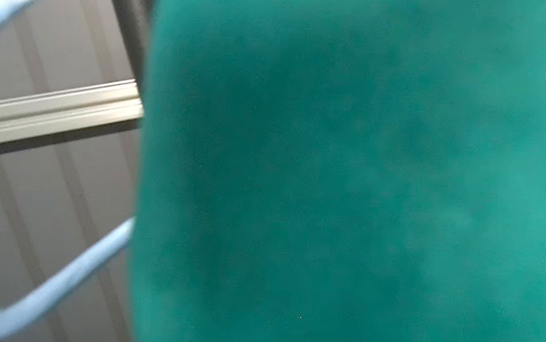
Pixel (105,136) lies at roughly 42 centimeters from the camera.
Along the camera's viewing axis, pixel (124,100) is 40 centimeters out.
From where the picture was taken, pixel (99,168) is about 43 centimeters away.
